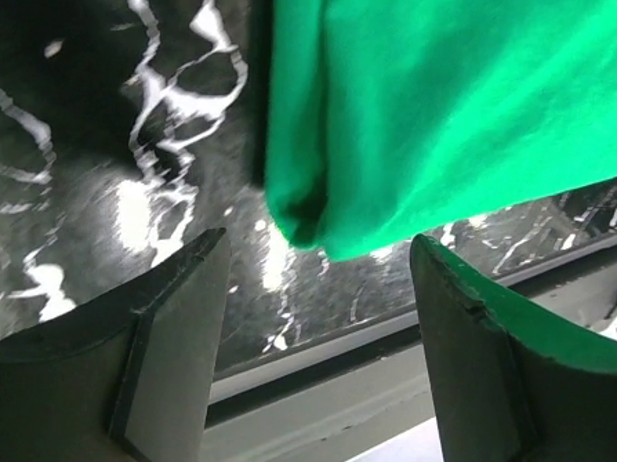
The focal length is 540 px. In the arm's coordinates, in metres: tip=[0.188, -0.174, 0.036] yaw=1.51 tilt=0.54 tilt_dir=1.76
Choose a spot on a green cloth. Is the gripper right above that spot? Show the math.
Green cloth: pixel (508, 18)
Where the gripper would land: (292, 208)
Error right in the image: about 0.059 m
Error up in the image: about 0.053 m
Image right, in the arm's axes = (cos(yaw), sin(yaw)) = (cos(1.51), sin(1.51)) = (0.061, 0.998)
Image up, in the arm's axes = (-sin(yaw), cos(yaw)) = (-0.998, 0.061)
Move = error right * image right + error up * image up = 0.059 * (0.061, 0.998) + 0.053 * (-0.998, 0.061) = (-0.049, 0.062) m
Goal = tip + move = (0.188, -0.174) + (-0.049, 0.062) = (0.139, -0.112) m
Length of the move = sqrt((-0.049)^2 + 0.062^2) = 0.079 m
Lined up (within 0.02 m)? 0.079 >= 0.02, so no
